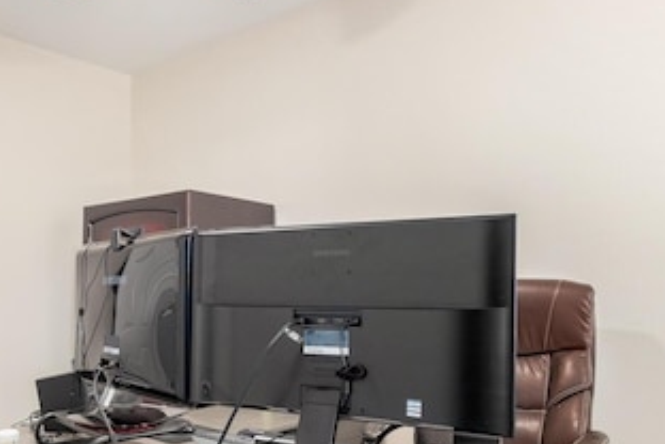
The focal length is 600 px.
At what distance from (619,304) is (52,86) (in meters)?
3.29

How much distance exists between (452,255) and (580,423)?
4.33ft

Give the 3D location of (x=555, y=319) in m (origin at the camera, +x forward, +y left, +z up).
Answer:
(2.19, -0.74, -0.34)

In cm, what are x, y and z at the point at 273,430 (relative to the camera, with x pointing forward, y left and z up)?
(161, 16, -58)

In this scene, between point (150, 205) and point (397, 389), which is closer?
point (397, 389)

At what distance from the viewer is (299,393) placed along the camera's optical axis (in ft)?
3.55

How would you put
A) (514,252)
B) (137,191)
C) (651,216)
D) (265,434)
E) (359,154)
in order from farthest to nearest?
(137,191)
(359,154)
(651,216)
(265,434)
(514,252)

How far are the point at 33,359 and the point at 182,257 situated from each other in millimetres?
2707

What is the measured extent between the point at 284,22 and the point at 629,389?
242 cm

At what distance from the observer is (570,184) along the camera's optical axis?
2.57 metres

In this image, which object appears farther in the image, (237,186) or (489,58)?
(237,186)

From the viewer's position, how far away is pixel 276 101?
3412 mm

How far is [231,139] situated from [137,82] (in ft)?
3.52

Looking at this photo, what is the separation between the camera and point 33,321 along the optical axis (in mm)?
3387

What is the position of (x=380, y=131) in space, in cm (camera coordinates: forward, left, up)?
(305, -21, 42)

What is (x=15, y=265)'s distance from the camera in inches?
132

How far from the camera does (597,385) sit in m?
2.41

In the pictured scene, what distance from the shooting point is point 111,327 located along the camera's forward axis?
4.84 feet

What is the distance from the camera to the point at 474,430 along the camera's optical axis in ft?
3.16

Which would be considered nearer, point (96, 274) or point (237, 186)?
point (96, 274)

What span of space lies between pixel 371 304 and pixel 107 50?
10.8 feet

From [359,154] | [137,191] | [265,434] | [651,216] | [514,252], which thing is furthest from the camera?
[137,191]

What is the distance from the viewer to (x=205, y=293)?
3.90 ft
